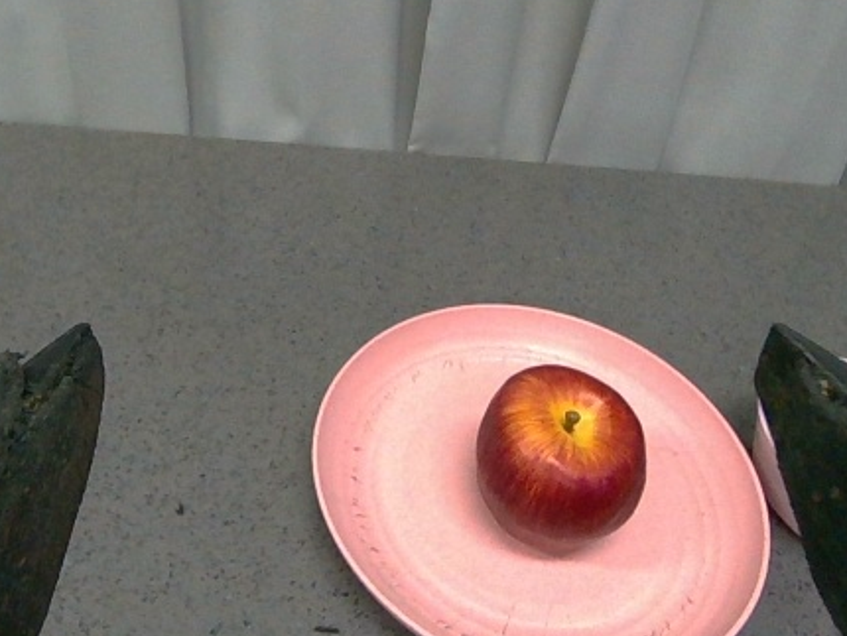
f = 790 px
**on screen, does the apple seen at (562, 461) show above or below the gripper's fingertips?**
below

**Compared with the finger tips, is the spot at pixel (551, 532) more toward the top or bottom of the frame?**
bottom

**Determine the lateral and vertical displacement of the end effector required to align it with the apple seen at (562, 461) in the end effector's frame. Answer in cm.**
right: 8.4 cm; down: 20.2 cm

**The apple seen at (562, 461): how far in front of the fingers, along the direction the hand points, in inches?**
approximately 6.4 in

